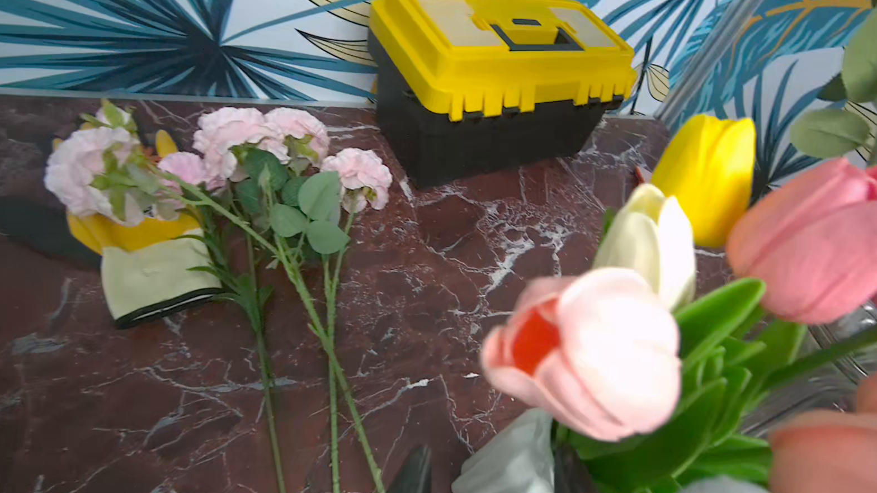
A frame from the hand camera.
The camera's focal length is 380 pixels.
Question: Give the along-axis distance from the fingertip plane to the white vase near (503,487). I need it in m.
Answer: 0.074 metres.

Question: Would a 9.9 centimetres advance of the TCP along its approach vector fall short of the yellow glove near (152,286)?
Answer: Yes.

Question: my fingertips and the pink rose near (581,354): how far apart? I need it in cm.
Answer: 4.7 centimetres.

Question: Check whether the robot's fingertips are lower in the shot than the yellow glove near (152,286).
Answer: Yes.

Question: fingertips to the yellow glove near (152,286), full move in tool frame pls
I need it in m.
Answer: Left by 0.287 metres, down by 0.086 metres and forward by 0.208 metres.

